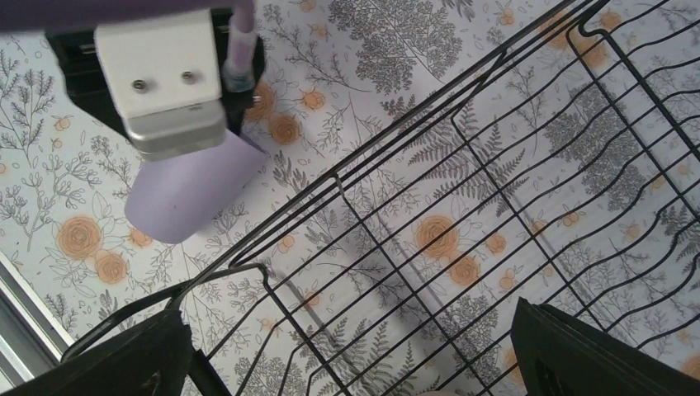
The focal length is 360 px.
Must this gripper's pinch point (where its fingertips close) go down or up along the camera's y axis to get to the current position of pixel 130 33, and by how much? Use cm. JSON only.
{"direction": "up", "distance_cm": 10.6}

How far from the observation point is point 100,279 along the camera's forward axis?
32.2 cm

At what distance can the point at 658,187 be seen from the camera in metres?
0.34

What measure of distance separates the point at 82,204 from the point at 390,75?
312 millimetres

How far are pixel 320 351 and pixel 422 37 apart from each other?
0.31 meters

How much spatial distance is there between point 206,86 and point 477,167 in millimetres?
259

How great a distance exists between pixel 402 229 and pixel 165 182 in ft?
0.67

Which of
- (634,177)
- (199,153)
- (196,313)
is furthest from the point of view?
(634,177)

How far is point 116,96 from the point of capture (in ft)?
0.49

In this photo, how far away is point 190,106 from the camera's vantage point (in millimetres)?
158

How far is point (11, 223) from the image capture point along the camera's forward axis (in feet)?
1.05

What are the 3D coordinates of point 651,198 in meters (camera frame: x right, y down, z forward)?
(0.295, -0.003, 0.345)

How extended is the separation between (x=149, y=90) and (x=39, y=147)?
264mm

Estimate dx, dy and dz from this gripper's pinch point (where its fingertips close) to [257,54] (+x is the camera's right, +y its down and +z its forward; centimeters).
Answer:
(-6.0, -12.6, 12.5)

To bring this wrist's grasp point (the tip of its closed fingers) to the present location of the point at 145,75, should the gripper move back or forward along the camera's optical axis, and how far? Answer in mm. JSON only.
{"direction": "forward", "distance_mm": 58}

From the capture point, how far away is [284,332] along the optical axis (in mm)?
326

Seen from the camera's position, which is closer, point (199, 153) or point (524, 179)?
point (199, 153)

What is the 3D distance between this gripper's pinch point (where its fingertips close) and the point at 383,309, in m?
0.25

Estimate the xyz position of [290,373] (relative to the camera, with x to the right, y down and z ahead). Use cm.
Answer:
(-5.7, 15.9, 32.5)

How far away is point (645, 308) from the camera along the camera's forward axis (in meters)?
0.34

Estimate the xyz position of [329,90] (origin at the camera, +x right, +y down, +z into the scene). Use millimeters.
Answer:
(-21, -105, 337)

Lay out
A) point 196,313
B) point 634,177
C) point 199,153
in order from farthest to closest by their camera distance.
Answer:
point 634,177 → point 196,313 → point 199,153

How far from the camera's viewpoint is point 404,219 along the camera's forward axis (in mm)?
335

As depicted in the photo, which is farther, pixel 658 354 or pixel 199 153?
pixel 658 354

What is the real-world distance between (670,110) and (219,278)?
468mm

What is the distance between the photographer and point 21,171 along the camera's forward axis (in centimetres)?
32.3
